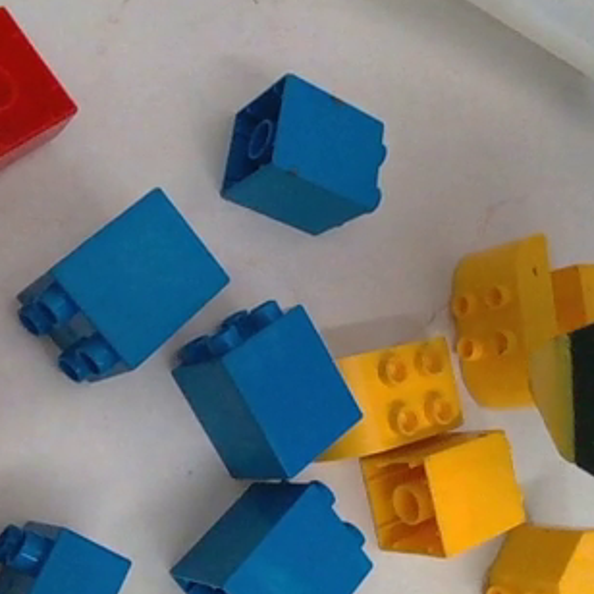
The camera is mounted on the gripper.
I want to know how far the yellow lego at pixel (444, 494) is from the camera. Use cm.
23.3cm
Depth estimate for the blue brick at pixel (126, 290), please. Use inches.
7.4in
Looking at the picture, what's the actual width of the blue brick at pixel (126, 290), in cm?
3.2cm
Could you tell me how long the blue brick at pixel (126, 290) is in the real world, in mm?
47mm
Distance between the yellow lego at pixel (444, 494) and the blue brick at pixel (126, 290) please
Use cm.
11.7cm
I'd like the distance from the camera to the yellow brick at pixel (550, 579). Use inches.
10.1in
